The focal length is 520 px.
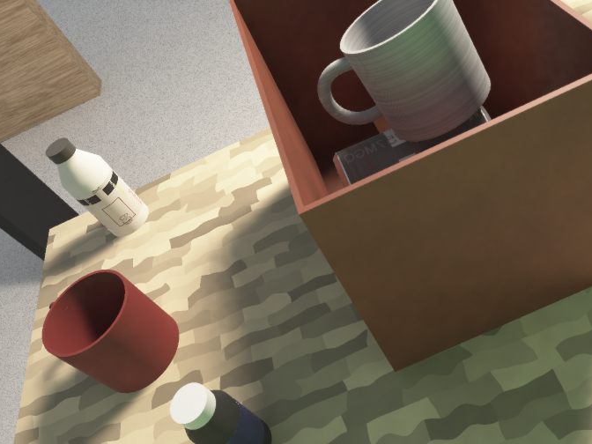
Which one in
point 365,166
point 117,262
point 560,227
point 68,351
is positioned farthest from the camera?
point 117,262

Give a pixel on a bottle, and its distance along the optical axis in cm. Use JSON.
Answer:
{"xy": [217, 418], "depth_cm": 39.0}

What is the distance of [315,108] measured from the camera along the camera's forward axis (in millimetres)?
596

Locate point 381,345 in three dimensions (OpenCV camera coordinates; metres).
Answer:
(0.067, 0.097, 0.407)

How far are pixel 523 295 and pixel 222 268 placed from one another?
1.075 ft

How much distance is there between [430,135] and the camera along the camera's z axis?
366 millimetres

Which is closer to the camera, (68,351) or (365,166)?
(365,166)

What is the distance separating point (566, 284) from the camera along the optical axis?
1.337 feet

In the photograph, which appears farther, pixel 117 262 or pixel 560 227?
pixel 117 262

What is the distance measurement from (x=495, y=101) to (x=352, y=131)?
18.0cm

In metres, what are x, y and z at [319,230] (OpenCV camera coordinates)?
(0.014, 0.005, 0.301)

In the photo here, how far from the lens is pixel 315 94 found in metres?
0.58

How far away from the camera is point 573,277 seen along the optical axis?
1.324ft

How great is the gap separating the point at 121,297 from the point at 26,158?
7.620ft

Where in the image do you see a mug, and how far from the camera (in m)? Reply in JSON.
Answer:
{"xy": [410, 68], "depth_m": 0.333}

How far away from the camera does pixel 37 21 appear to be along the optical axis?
95.30 inches

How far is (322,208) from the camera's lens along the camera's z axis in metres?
0.29

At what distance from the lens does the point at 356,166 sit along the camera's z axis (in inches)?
15.56

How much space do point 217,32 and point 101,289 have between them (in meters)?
2.36
